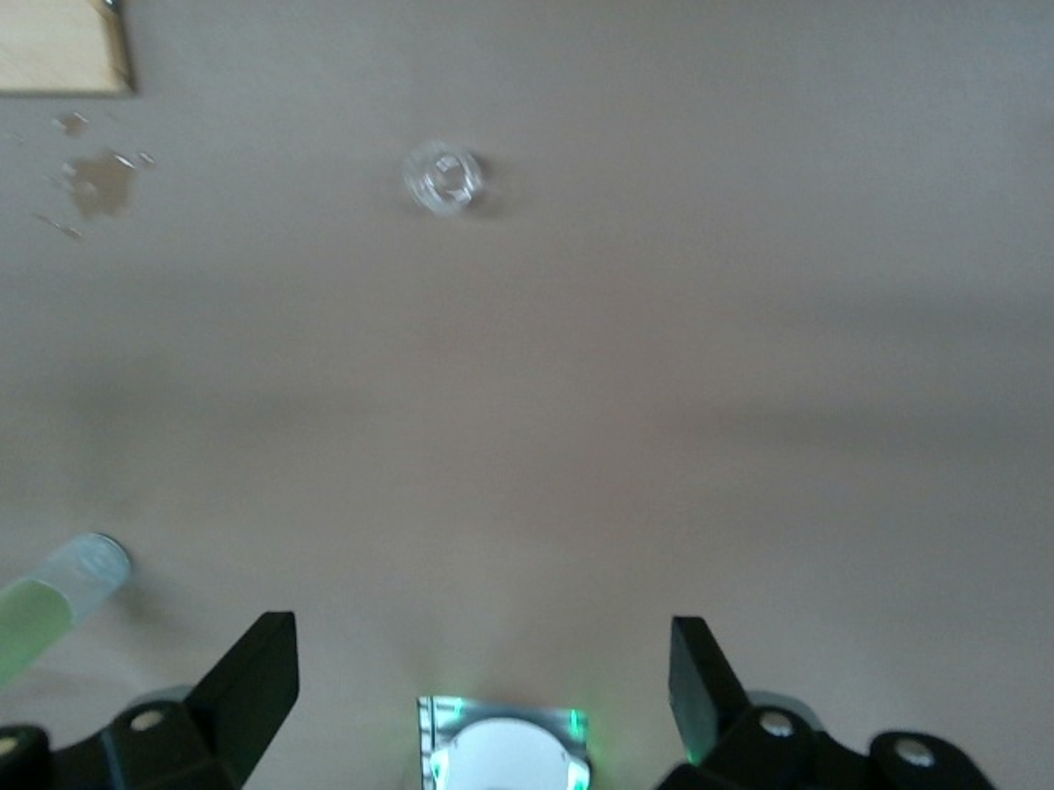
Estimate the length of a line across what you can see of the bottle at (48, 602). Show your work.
Real span ~ 6.8 cm
Endpoints: (25, 574), (69, 627)
Apparent span = sqrt((69 - 25)**2 + (627 - 574)**2) = 69 px
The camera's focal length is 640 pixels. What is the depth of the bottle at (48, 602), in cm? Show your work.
Depth = focal length * real span / apparent span = 640 * 6.8 / 69 = 63.1 cm
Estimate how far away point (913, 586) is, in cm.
62.0
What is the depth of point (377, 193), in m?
0.535
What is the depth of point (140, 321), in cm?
60.0
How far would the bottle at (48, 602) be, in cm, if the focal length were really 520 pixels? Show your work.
Depth = focal length * real span / apparent span = 520 * 6.8 / 69 = 51.2 cm
